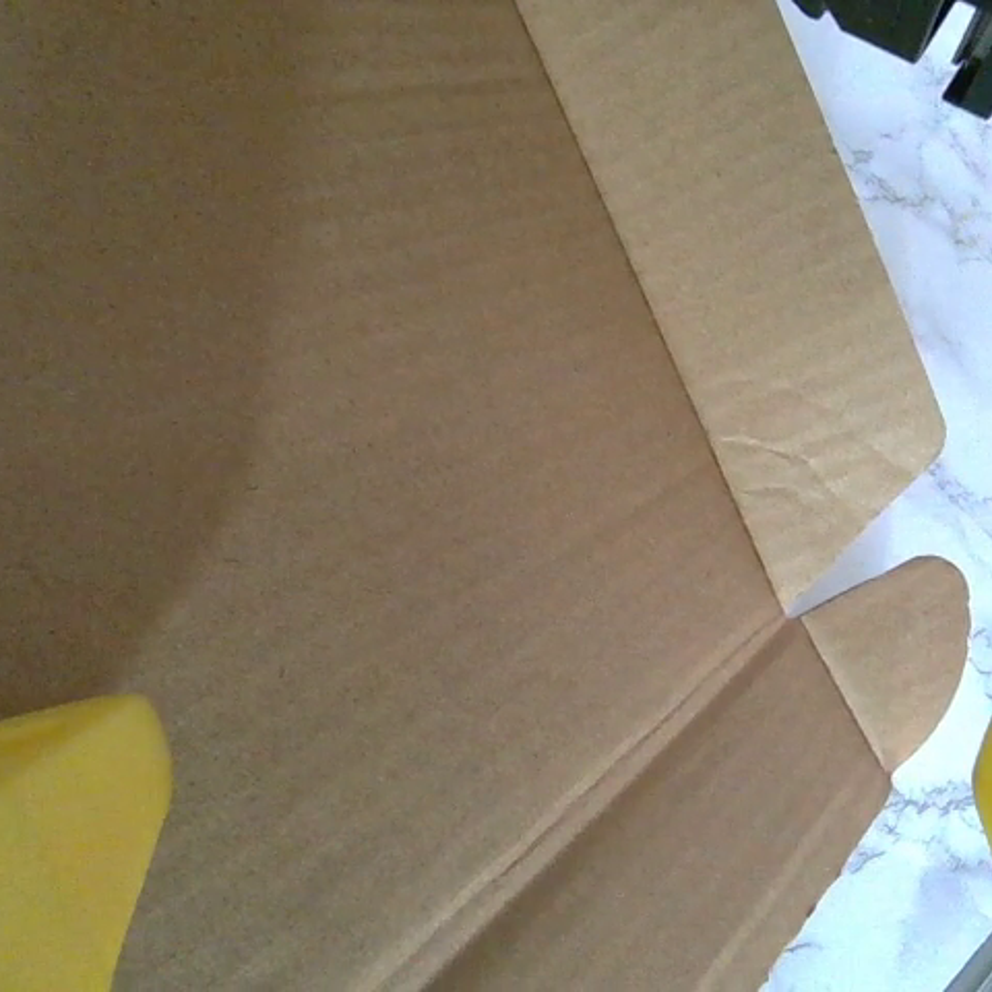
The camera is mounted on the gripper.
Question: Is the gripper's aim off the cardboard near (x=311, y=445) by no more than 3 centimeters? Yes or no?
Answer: no

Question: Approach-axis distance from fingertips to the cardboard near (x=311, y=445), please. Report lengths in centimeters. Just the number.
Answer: 4.4

